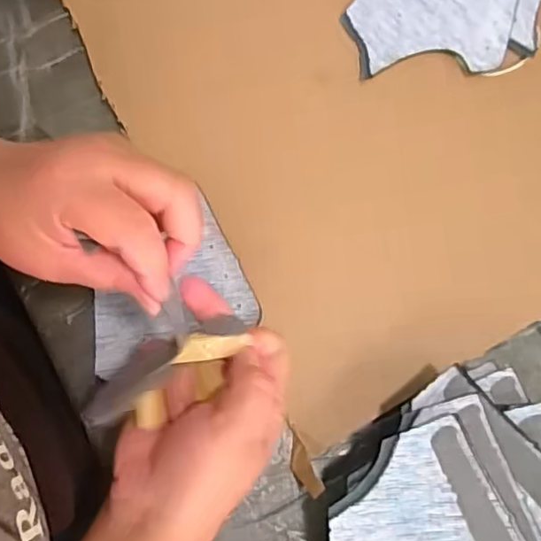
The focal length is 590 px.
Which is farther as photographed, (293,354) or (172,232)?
(293,354)

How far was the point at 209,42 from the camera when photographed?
412 millimetres

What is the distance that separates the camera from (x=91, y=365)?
0.365 metres

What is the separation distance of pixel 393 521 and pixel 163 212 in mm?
207

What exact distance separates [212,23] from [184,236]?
0.700ft

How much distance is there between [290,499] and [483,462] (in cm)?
11.2

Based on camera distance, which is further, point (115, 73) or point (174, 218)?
point (115, 73)

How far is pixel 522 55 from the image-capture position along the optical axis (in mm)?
424

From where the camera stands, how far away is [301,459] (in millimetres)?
363

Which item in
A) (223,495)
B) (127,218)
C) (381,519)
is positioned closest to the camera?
(127,218)

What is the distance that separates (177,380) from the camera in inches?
11.65

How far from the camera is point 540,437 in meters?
0.340

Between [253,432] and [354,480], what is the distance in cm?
8.6

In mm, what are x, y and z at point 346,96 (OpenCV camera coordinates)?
(50, -119, 413)

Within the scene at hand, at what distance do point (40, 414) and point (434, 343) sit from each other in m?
0.253

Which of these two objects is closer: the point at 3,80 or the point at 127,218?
the point at 127,218

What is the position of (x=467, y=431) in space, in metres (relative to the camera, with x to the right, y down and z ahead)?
(0.107, 0.089, 0.343)

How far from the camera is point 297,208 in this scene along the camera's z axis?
0.402 m

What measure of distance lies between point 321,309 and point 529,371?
0.135 meters

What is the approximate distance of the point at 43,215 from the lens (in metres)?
0.250

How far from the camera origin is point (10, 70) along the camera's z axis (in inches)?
15.37

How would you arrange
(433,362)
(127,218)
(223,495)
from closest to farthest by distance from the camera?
1. (127,218)
2. (223,495)
3. (433,362)

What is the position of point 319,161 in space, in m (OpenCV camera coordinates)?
(0.031, -0.074, 0.406)
